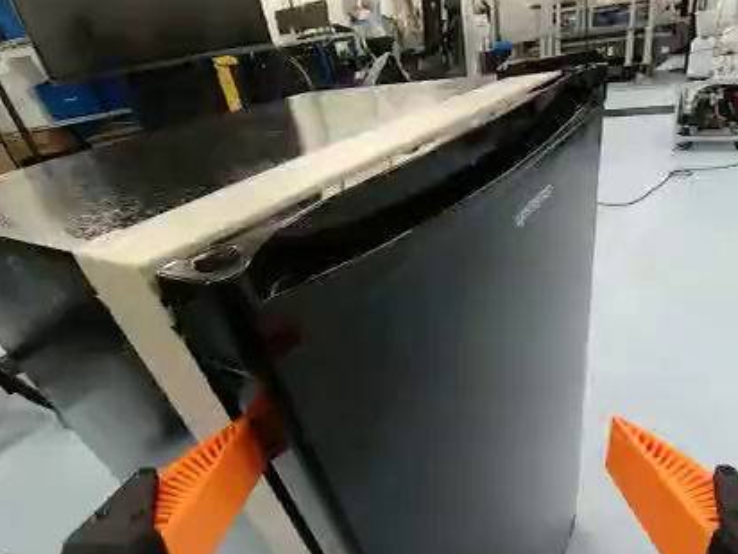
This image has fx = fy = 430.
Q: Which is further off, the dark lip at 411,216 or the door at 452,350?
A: door
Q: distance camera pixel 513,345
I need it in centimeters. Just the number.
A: 31.0
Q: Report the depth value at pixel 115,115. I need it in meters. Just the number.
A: 4.068
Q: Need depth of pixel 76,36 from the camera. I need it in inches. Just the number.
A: 119.7
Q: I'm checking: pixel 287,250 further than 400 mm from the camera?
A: No
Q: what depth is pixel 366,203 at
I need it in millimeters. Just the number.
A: 181
